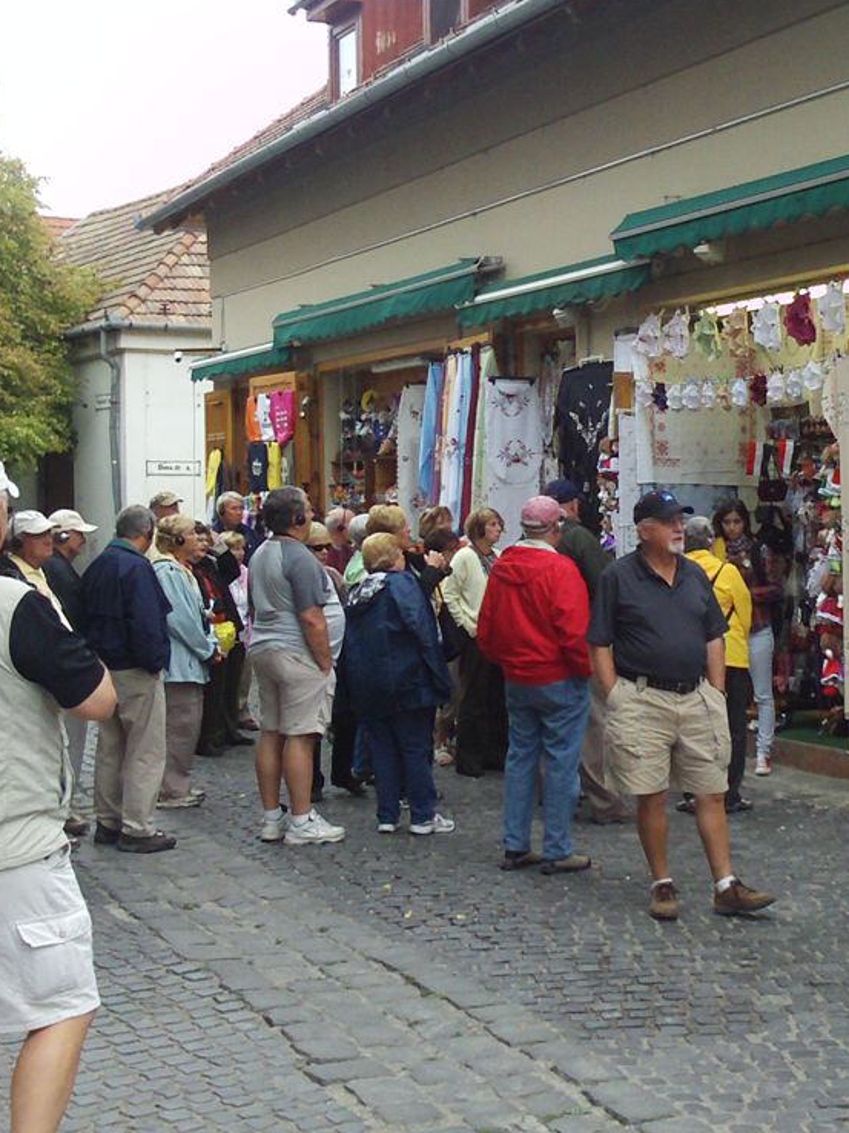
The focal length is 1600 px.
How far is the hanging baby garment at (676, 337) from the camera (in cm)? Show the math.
Edge pixels: (676, 311), (678, 359)
True size ≈ 33.5 cm
Size in the image = √((678 - 676)² + (359 - 311)²) = 48 px
Distance = focal length · true size / size in the image = 1600 · 33.5 / 48 = 1116.7 cm
